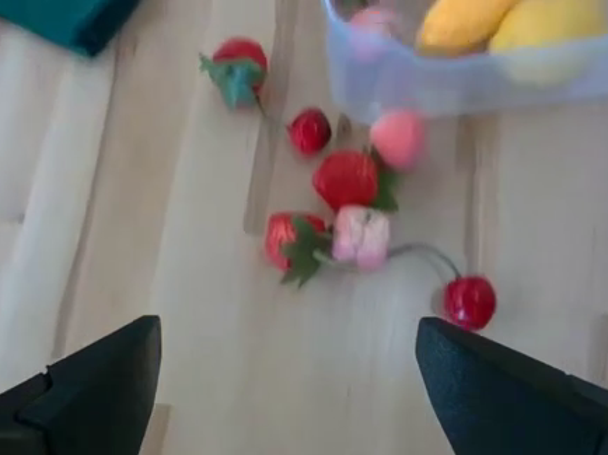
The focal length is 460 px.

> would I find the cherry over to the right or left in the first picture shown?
Right.
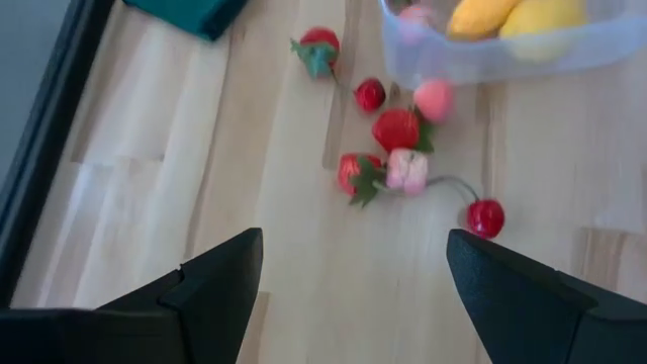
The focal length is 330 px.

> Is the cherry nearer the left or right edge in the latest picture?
Right.
